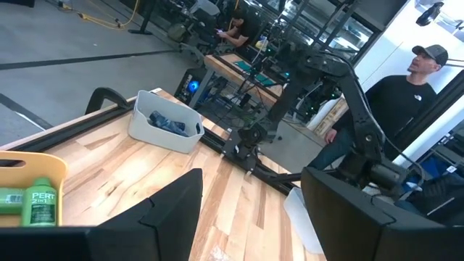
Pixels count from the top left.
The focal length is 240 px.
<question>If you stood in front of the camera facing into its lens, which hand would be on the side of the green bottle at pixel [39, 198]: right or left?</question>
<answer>right</answer>
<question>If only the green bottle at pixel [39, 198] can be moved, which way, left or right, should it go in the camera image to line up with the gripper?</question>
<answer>right</answer>
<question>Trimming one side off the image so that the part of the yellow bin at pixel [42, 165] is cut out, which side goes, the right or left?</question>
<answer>left</answer>
